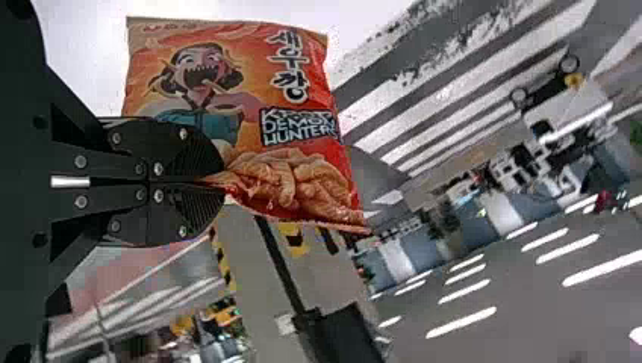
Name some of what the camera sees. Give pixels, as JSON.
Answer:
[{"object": "red snack bag", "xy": [250, 91]}]

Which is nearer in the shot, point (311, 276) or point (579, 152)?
point (311, 276)

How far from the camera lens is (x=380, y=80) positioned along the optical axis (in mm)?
2230

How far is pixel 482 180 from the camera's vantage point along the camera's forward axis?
908.2 centimetres

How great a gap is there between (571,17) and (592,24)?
0.58m

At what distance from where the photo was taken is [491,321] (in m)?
4.85

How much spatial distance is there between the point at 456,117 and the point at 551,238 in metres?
7.14

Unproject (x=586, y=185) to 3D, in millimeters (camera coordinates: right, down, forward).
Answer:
(4195, 83, 5247)

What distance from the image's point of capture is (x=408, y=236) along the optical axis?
14673mm

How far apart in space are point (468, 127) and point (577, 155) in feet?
16.41

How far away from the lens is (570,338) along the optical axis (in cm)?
335.9

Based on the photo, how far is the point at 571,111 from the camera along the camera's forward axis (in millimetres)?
3541

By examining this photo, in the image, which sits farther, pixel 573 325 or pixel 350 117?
pixel 573 325

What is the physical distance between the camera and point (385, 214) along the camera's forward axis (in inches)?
381.66

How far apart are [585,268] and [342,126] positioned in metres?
5.22

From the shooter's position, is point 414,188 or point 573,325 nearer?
point 573,325

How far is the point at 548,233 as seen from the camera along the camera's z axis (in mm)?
9676

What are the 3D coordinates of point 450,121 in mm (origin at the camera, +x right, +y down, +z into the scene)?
(1463, -689, 3865)
